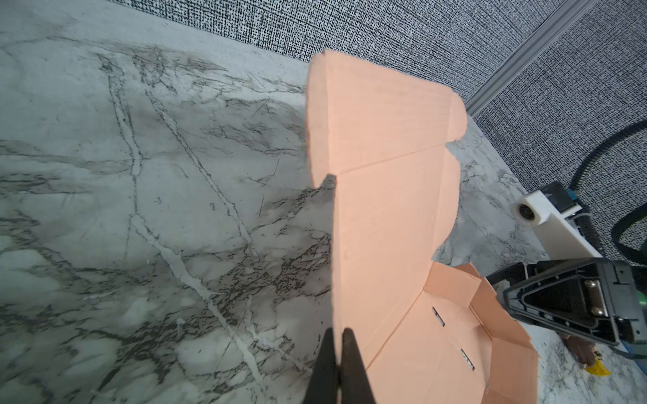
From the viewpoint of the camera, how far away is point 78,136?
17.3 cm

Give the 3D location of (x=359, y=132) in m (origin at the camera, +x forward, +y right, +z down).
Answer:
(0.084, 0.013, -0.024)

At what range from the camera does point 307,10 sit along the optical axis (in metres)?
0.361

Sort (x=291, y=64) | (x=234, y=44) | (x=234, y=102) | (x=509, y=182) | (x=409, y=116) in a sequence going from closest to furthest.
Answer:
(x=409, y=116) → (x=234, y=102) → (x=234, y=44) → (x=291, y=64) → (x=509, y=182)

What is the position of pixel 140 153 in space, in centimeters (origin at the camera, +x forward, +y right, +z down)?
(18.6, -13.9, -3.5)

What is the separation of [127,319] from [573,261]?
34.0 centimetres

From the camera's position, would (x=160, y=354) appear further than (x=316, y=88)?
Yes

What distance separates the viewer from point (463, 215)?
35.8 centimetres

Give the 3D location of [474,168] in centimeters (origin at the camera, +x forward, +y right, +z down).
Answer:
(47.1, 31.5, -6.5)

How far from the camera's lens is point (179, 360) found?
13.4cm

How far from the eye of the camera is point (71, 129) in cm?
17.3

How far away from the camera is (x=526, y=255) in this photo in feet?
1.273

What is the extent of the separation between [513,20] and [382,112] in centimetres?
68.2

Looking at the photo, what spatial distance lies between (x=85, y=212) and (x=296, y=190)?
0.148 meters

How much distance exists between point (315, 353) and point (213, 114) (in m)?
0.221

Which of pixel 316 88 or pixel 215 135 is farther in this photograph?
pixel 215 135

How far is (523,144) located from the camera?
60.9 centimetres

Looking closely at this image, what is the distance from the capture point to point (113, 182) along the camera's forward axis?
0.167 metres

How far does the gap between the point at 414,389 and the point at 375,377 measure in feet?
0.129

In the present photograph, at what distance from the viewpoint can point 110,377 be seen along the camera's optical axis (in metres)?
0.120

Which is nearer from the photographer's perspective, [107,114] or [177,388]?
[177,388]

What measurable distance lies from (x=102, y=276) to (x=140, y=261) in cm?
1.8

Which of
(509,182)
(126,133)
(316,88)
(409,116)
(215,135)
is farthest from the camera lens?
(509,182)
